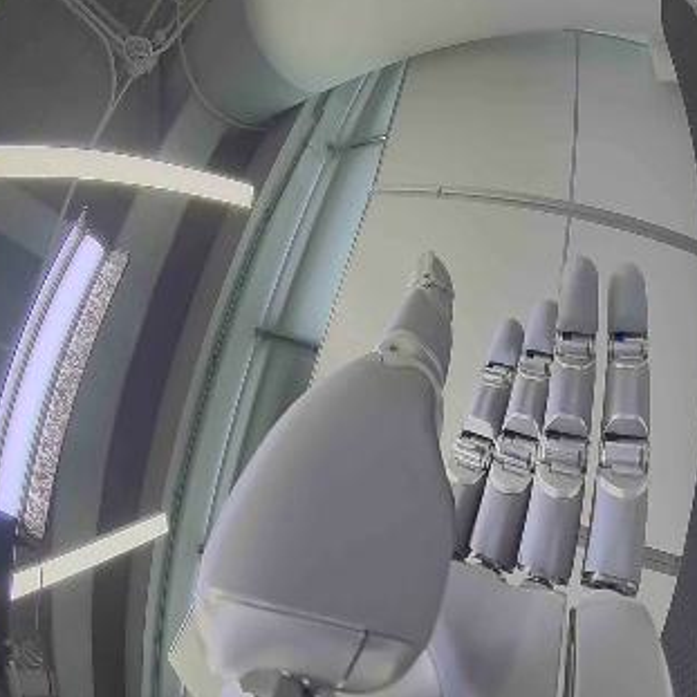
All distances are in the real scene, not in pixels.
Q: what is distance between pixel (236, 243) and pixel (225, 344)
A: 0.49 metres
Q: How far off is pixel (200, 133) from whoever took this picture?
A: 1.72 metres
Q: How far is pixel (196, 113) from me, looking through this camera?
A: 1.66 metres
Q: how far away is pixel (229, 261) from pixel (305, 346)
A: 0.61 metres
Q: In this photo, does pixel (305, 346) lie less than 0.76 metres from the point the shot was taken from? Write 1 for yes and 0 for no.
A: 0
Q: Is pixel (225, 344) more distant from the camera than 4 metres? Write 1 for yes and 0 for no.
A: 0
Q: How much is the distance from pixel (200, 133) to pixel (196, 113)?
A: 0.11 metres
